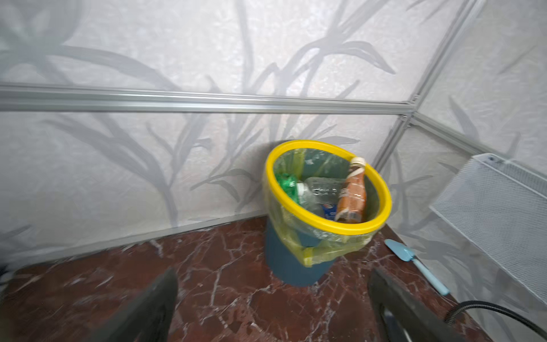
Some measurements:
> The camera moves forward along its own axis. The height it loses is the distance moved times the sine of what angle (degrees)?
37
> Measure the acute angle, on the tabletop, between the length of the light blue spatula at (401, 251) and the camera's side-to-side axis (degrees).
51
